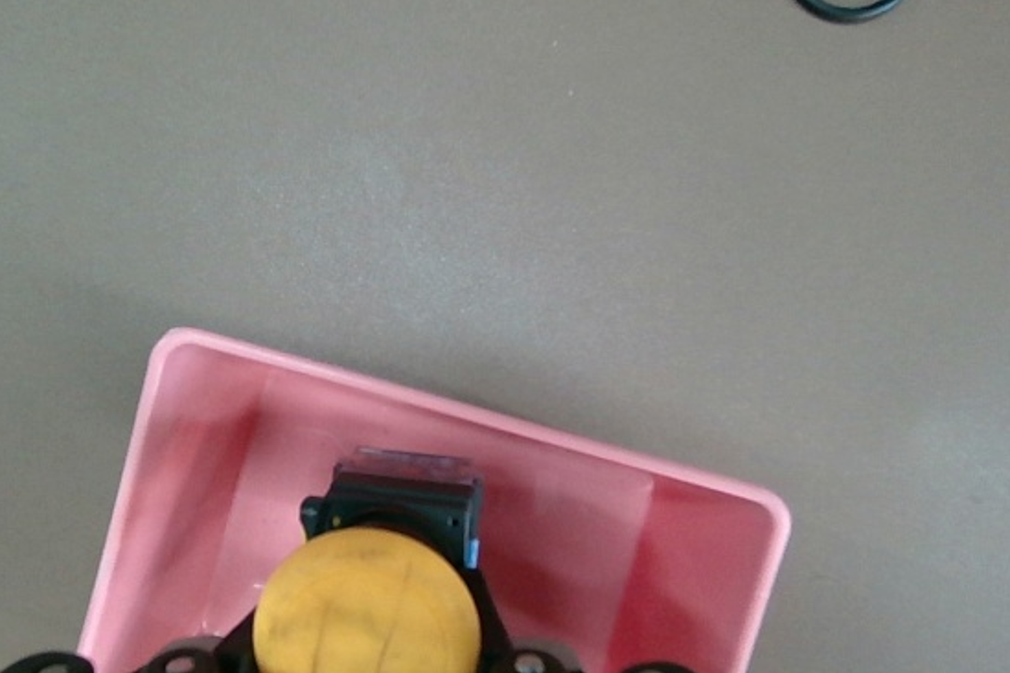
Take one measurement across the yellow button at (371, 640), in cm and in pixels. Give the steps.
Real size ≈ 3.8 cm
Edges: (254, 640), (479, 640)
Size in the image = 479 − 254 = 225 px
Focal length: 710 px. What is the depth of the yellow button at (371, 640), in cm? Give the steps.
Distance from the camera = focal length × real size ÷ size in the image = 710 × 3.8 ÷ 225 = 12.0 cm
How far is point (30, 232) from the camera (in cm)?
22.8
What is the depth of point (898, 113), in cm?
21.8
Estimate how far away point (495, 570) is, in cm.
22.3
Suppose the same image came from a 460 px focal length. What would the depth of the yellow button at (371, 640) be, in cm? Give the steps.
Distance from the camera = focal length × real size ÷ size in the image = 460 × 3.8 ÷ 225 = 7.8 cm
